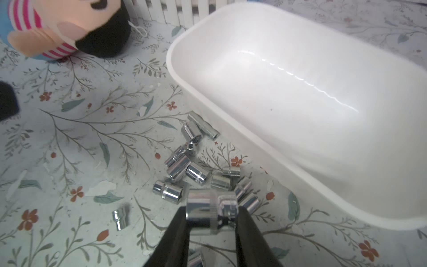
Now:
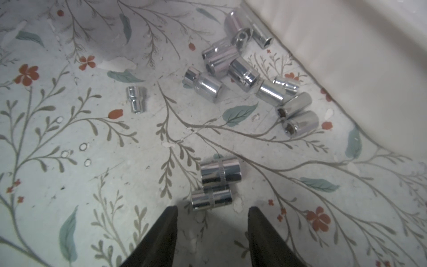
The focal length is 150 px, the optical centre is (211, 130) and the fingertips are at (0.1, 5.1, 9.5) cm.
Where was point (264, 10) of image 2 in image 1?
[205, 117]
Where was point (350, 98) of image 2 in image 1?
[280, 178]
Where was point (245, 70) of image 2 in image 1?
[198, 172]
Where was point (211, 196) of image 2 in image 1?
out of view
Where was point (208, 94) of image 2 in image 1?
[172, 199]
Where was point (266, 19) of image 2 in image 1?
[208, 122]
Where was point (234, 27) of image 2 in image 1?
[188, 135]
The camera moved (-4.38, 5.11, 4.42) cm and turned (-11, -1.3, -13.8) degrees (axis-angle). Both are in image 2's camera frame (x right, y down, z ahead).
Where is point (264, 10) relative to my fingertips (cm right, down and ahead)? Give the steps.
In image 1: (205, 117)
Lens distortion: small, but non-square pixels can throw off triangulation
Estimated depth ≈ 13.5 cm
Right of the camera ≈ 4.9 cm
Down from the camera ≈ -10.1 cm
Offset = (right, down, depth) − fingertips = (4.9, -10.1, 13.5) − (0.1, 5.1, 9.5) = (4.8, -15.2, 4.0) cm
Is that point where the fingertips would close? no
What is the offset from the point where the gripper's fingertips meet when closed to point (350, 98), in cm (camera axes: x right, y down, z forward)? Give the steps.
In image 1: (280, 178)
Lens distortion: small
Corrected for the turn = (280, 178) rotated by (11, 1.3, 13.8) degrees = (271, 163)
Disparity in x = 271 − 350 = -79 px
Pixels from centre = 271 − 211 = 60 px
Depth = (focal length × move right − pixels from centre × move ahead) ÷ disparity = (150 × (-4.38) − 60 × 4.42) ÷ (-79) = (-657 − 265.2) ÷ (-79) = -922.2 ÷ (-79) = 11.7 cm
Right of the camera = (x − centre x) × depth ÷ focal length = (350 − 211) × 11.7 ÷ 150 = 10.8 cm
Down from the camera = (y − centre y) × depth ÷ focal length = (98 − 130) × 11.7 ÷ 150 = -2.5 cm
Offset = (right, down, depth) − fingertips = (10.8, -2.5, 11.7) − (0.1, 5.1, 9.5) = (10.7, -7.6, 2.2) cm
Is that point where the fingertips would close? no
